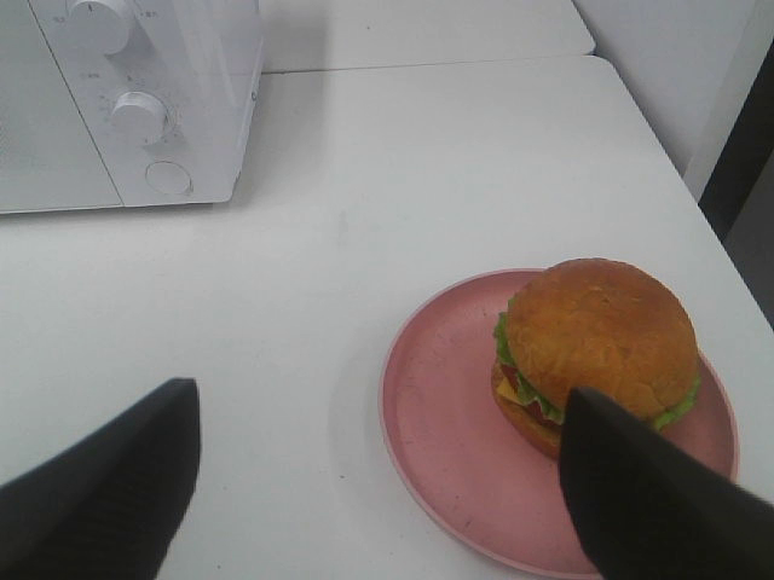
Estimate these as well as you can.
How distant is the pink plate at column 448, row 423 from the gripper fingertips? Round it. Tell me briefly. 24 centimeters, roughly.
Compute the lateral displacement of the burger at column 599, row 344 from the center of the fingertips. Round it. Answer in a sentence. My estimate is 10 centimeters to the right.
How far ahead, along the approach direction, is the burger at column 599, row 344 from the gripper fingers? Round it. Tell me briefly. 15 centimeters forward.
